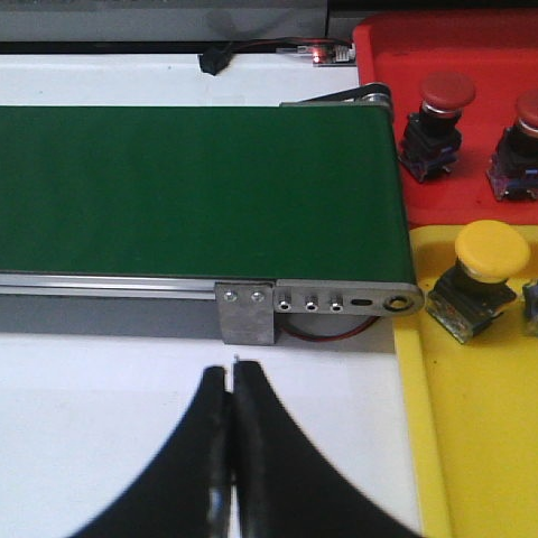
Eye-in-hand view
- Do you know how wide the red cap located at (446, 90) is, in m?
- about 0.035 m
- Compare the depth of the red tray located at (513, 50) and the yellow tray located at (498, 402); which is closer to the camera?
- the yellow tray
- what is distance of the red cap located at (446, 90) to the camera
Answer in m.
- about 0.382 m
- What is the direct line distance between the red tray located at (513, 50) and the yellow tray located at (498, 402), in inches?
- about 14.0 in
